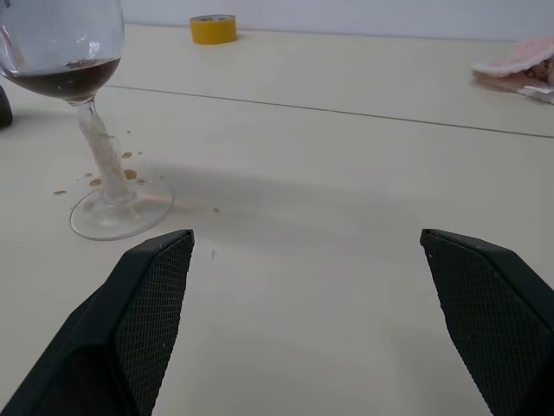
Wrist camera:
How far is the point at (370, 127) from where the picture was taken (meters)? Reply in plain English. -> It's 0.301 meters away.
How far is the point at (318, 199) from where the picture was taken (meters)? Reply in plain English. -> It's 0.221 meters away.
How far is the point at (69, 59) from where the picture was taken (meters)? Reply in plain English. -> It's 0.163 meters away.
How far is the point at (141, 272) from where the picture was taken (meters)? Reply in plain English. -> It's 0.070 meters away.
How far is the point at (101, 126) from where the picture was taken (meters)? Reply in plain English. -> It's 0.203 meters away.
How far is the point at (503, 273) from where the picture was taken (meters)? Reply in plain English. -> It's 0.069 meters away.
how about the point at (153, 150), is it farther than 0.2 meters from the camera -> yes
